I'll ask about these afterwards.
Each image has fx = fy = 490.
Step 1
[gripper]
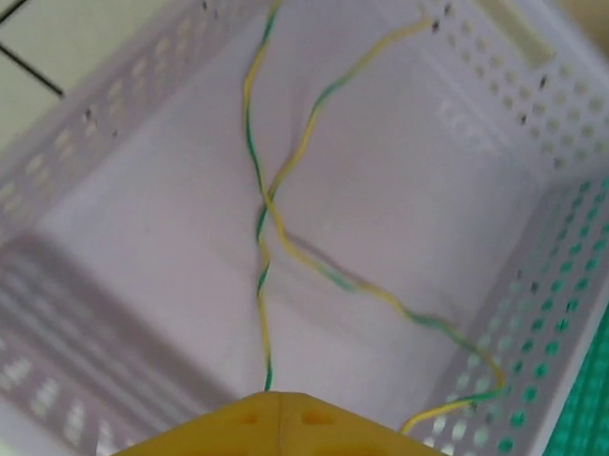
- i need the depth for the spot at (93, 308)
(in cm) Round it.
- ~23 centimetres
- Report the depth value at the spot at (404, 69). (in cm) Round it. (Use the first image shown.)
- ~34 centimetres
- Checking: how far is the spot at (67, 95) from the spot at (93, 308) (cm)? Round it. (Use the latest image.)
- ~11 centimetres
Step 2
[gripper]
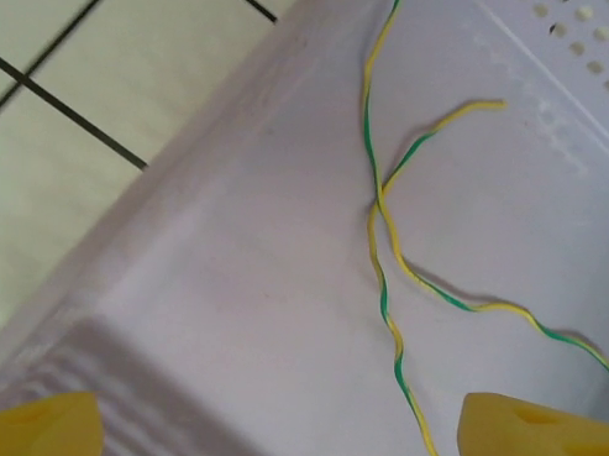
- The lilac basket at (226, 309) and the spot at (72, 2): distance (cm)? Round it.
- ~15 centimetres
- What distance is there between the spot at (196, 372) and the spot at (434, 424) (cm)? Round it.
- ~12 centimetres
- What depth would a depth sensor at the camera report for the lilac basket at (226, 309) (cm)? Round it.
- ~21 centimetres
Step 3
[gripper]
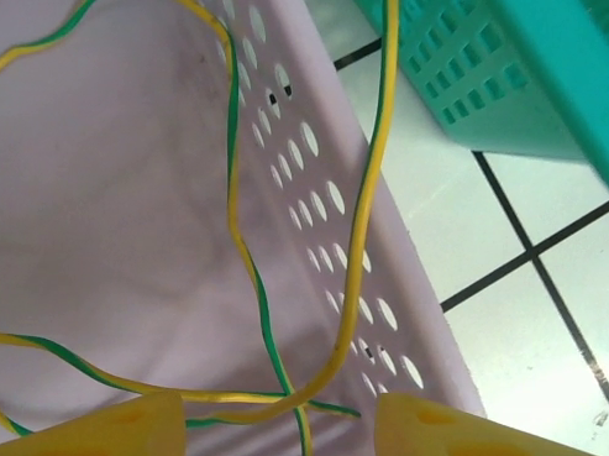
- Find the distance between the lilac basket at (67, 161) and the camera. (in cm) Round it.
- ~17 centimetres
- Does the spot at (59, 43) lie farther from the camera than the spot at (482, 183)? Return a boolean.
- false
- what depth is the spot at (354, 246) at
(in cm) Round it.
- ~10 centimetres
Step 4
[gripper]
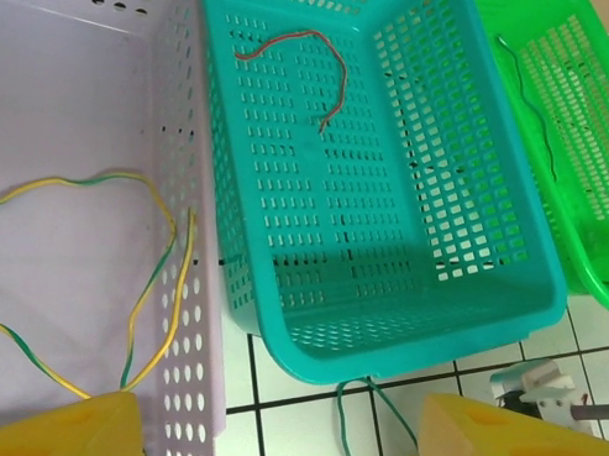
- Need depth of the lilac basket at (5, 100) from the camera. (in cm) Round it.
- ~29 centimetres
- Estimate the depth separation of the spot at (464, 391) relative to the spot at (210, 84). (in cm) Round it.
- ~16 centimetres
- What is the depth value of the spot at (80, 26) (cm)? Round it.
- ~33 centimetres
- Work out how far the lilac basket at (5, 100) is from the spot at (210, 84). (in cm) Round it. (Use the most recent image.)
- ~13 centimetres
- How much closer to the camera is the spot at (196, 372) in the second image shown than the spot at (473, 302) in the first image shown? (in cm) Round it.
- 12 centimetres
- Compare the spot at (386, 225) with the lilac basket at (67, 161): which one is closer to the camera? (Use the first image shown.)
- the lilac basket at (67, 161)
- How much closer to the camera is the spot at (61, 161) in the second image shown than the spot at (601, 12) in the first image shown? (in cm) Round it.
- 22 centimetres
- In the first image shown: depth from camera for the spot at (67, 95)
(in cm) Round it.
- ~17 centimetres
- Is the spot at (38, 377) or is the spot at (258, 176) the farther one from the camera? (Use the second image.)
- the spot at (258, 176)
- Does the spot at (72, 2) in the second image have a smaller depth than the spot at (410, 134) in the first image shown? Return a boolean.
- true
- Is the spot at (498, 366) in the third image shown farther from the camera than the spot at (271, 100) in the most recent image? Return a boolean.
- false
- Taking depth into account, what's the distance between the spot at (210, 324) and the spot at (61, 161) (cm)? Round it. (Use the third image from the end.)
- ~9 centimetres
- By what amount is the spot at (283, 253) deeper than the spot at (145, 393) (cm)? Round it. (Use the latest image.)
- ~8 centimetres
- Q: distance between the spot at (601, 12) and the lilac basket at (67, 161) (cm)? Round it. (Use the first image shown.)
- ~44 centimetres
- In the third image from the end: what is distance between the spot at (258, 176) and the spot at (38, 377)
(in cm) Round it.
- ~13 centimetres
